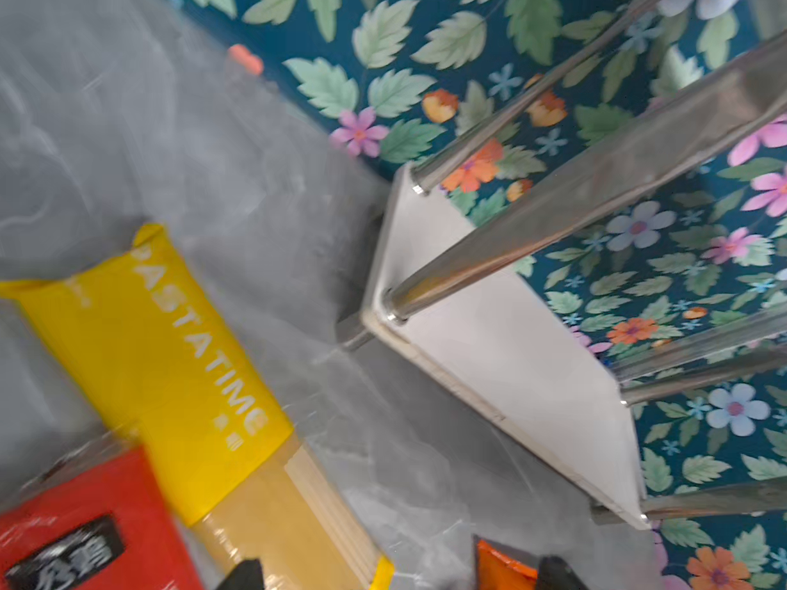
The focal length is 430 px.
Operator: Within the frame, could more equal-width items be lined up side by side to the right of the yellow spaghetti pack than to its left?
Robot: yes
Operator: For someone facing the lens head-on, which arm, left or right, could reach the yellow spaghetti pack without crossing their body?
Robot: right
